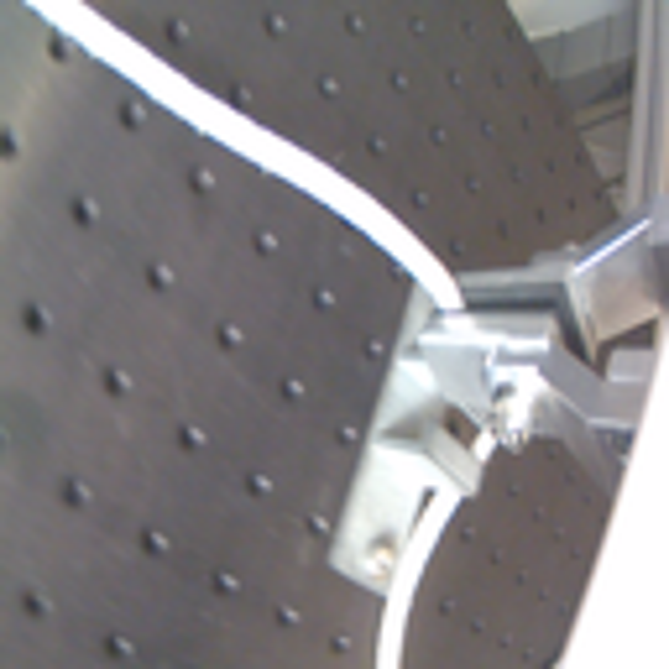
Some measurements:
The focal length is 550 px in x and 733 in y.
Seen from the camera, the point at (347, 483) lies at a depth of 19 cm.
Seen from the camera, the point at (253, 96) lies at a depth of 17 cm.
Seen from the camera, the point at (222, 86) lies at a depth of 16 cm.
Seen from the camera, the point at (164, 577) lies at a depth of 15 cm.
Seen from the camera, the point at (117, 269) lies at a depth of 14 cm.
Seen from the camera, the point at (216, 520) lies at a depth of 16 cm.
